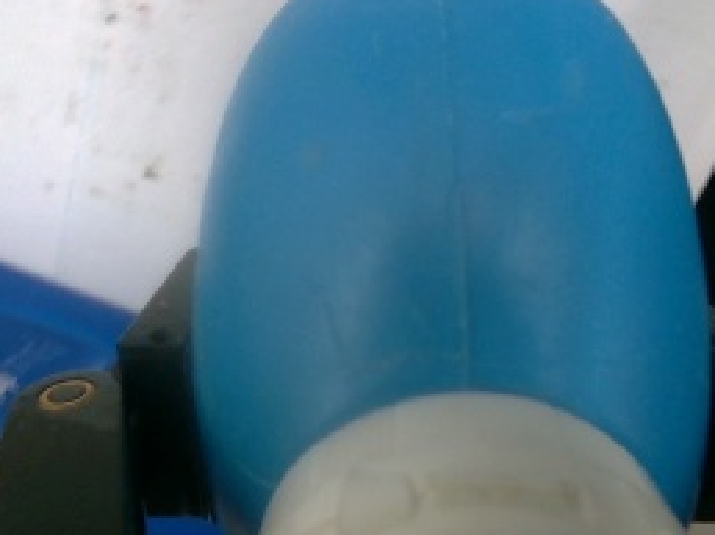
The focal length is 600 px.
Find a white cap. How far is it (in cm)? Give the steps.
Position in the image: (466, 492)
Opposite edges: (278, 492), (655, 492)
Span in pixels = 655 − 278 = 377 px
True span ≈ 3.5 cm
Depth = focal length × true span ÷ span in pixels = 600 × 3.5 ÷ 377 = 5.6 cm
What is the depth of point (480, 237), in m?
0.067
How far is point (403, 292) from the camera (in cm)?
6.6
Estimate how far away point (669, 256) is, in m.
0.071
